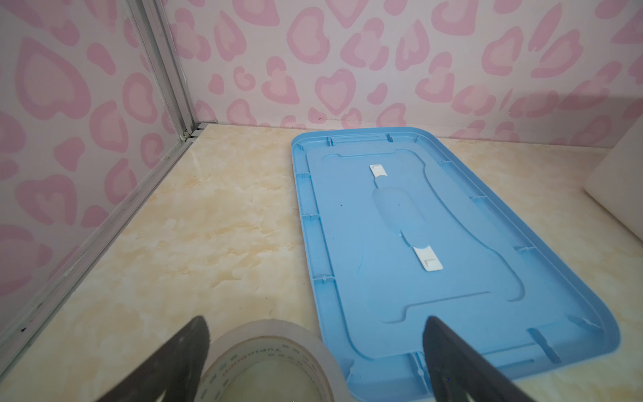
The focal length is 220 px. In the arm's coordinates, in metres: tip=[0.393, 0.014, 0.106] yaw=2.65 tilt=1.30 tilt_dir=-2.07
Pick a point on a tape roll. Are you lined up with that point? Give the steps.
Tape roll: at (265, 334)
Going straight down, the gripper lands at: (306, 372)
Offset right in the image: about -0.026 m
Offset up in the image: about 0.015 m
Image right, in the arm's axes = (cos(yaw), sin(yaw)) = (cos(2.65), sin(2.65)) = (-0.882, 0.472)
Image up, in the arm's axes = (-sin(yaw), cos(yaw)) = (-0.472, -0.882)
Move = offset right * image right + offset up * image up = -0.026 * (-0.882, 0.472) + 0.015 * (-0.472, -0.882) = (0.016, -0.026) m
Target = tip + move = (0.393, 0.014) + (0.016, -0.026) = (0.409, -0.012) m
Distance to move = sqrt(0.016^2 + (-0.026)^2) = 0.031 m
Lined up (within 0.02 m)? 0.031 >= 0.02, so no
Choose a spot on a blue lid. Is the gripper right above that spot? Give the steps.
Blue lid: at (417, 244)
Going straight down, the gripper lands at: (306, 372)
Offset right in the image: about 0.118 m
Offset up in the image: about 0.112 m
Image right, in the arm's axes = (cos(yaw), sin(yaw)) = (cos(2.65), sin(2.65)) = (-0.882, 0.472)
Image up, in the arm's axes = (-sin(yaw), cos(yaw)) = (-0.472, -0.882)
Move = offset right * image right + offset up * image up = 0.118 * (-0.882, 0.472) + 0.112 * (-0.472, -0.882) = (-0.157, -0.043) m
Target = tip + move = (0.393, 0.014) + (-0.157, -0.043) = (0.236, -0.029) m
Distance to move = sqrt((-0.157)^2 + (-0.043)^2) = 0.163 m
Lined up (within 0.02 m)? 0.163 >= 0.02, so no
